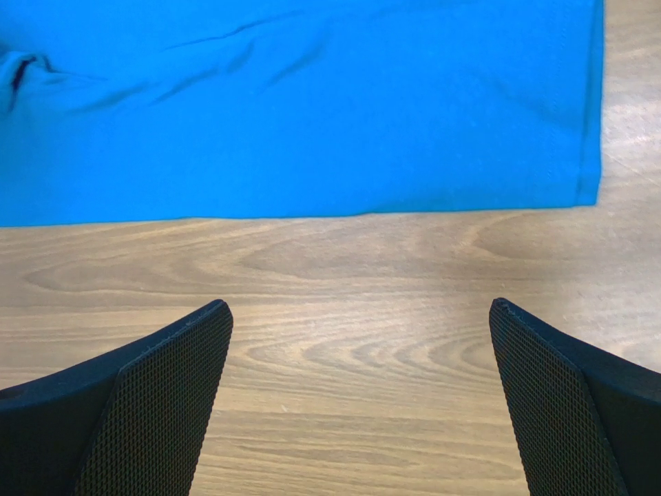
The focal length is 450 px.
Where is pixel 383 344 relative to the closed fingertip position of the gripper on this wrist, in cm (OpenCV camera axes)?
(2.5, 4.1, 13.6)

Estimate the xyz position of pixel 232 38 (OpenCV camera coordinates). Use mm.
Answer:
(-62, -135, 295)

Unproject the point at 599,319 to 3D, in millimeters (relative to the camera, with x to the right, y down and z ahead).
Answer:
(147, 39, 232)

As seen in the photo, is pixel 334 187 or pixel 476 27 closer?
pixel 476 27

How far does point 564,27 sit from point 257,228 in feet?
0.709

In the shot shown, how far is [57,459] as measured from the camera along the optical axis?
7.4cm

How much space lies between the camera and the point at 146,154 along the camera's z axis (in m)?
0.335

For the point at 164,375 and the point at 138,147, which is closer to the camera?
the point at 164,375

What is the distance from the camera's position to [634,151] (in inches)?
8.45

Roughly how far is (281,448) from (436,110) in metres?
0.256

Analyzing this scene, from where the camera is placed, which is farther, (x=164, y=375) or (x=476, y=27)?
(x=476, y=27)

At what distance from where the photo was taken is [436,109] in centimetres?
25.1

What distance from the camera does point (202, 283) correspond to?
334 mm

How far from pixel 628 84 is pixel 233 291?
0.886ft

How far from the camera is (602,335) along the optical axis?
0.763 ft

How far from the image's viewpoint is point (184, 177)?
1.066 ft

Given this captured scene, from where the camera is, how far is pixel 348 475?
31.0cm

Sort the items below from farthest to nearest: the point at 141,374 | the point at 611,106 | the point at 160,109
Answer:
the point at 160,109, the point at 611,106, the point at 141,374

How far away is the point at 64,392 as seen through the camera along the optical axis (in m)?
0.080

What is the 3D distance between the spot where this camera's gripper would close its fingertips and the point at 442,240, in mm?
128

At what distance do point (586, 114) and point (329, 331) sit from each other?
19.9 cm

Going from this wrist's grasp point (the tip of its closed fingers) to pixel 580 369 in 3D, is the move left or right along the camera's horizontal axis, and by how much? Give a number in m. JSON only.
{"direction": "right", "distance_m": 0.038}

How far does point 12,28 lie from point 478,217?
0.380 meters

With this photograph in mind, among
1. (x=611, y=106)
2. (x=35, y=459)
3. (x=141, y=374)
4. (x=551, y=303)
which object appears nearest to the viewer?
(x=35, y=459)

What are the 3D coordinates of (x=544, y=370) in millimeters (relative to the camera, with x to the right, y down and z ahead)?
(49, 28, 98)

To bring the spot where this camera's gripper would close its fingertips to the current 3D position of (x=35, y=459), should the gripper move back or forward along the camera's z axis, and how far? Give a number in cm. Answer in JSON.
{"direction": "back", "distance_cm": 8.0}

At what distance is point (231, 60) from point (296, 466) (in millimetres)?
283
